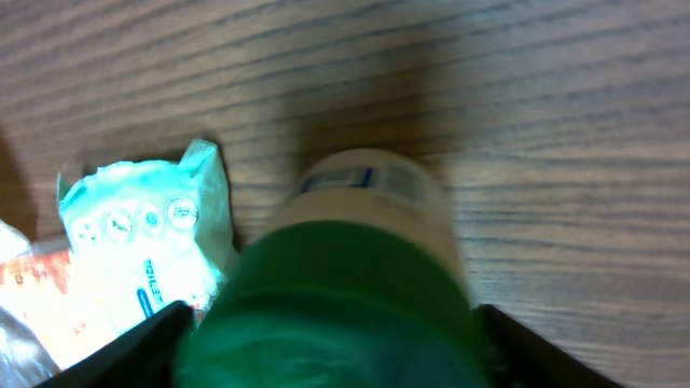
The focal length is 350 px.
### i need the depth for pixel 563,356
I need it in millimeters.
Somewhere near 66 mm.

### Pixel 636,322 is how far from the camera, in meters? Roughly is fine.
Maybe 0.14 m.

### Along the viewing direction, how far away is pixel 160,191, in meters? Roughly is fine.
It's about 0.13 m away.

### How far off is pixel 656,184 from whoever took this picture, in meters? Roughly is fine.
I'd say 0.12 m.

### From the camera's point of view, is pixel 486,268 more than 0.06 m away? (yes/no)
Yes

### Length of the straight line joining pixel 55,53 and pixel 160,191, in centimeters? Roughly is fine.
Somewhere around 7 cm.

